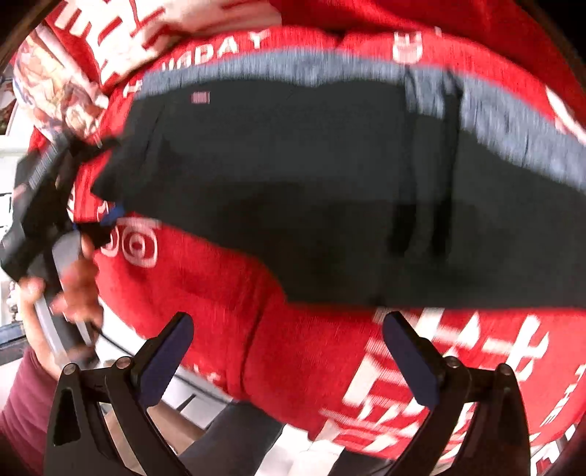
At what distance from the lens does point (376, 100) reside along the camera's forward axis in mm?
135

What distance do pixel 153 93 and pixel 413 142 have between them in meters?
0.284

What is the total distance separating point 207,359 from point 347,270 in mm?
198

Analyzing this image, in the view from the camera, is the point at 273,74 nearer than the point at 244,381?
Yes

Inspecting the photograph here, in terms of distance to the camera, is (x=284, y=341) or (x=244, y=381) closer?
(x=284, y=341)

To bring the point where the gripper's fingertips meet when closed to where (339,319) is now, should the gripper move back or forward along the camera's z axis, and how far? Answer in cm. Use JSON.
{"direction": "forward", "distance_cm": 3.2}

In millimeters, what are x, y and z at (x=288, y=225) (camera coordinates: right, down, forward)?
(0, -17, 161)

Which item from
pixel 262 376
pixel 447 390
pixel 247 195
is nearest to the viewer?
pixel 447 390

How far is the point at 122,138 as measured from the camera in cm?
20.9

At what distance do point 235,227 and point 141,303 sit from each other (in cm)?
19.2

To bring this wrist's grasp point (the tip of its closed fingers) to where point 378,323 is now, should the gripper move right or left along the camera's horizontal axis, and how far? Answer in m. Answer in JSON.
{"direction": "right", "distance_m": 0.064}

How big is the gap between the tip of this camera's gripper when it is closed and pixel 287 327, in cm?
6.1

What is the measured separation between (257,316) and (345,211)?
121mm

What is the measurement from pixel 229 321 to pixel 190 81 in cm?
25.2

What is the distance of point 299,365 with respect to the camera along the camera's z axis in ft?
0.588

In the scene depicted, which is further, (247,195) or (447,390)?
(247,195)

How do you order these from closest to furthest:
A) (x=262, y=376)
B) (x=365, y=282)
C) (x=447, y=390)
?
(x=447, y=390) < (x=365, y=282) < (x=262, y=376)

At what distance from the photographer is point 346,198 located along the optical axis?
14.6 centimetres

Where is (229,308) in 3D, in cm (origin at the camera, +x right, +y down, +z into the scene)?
(-5.7, 5.8, 20.8)

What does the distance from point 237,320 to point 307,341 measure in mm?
73

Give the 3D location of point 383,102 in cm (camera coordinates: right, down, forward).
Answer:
(7.3, -11.1, 13.3)

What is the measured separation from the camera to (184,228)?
0.640ft

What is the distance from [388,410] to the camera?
0.145 meters

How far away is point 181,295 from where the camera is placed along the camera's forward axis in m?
0.220

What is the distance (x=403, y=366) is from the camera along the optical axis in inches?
3.31

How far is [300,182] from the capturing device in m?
0.159

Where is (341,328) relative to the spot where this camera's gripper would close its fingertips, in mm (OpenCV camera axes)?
(39, 24, 31)
